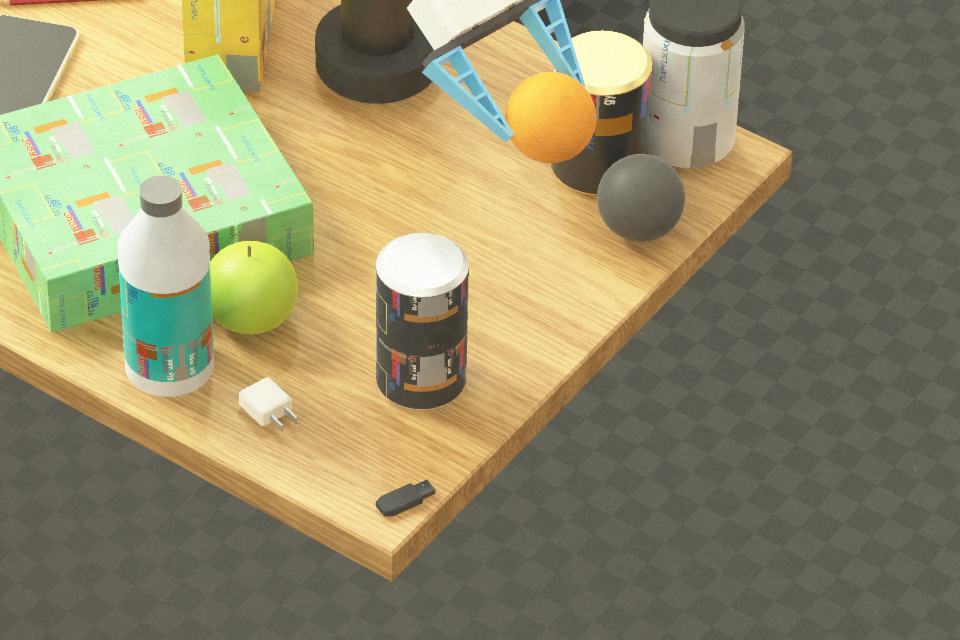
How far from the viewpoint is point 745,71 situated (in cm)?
445.8

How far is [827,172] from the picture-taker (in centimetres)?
433.8

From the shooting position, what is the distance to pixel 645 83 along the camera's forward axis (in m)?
2.97

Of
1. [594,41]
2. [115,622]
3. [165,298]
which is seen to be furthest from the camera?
[115,622]

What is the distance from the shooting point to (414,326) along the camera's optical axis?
2800 millimetres

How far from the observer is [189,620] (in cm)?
385.1

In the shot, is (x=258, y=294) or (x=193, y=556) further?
(x=193, y=556)

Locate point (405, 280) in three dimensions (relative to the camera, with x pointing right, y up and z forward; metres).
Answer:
(-0.053, 0.028, 2.785)

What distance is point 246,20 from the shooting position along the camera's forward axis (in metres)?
3.06

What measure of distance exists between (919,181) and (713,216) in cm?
134.8

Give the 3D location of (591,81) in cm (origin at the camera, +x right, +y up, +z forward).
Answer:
(8.4, 17.9, 296.1)

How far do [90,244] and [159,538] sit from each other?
106.1 centimetres

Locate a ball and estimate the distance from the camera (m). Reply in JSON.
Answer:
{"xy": [641, 198], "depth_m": 2.949}

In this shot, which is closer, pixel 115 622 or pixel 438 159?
pixel 438 159

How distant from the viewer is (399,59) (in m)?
3.09

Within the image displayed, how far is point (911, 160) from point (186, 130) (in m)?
1.53

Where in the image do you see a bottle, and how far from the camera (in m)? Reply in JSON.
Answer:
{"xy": [166, 294], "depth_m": 2.797}

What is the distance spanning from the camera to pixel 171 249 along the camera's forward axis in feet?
9.12

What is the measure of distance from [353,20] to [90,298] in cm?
33.4
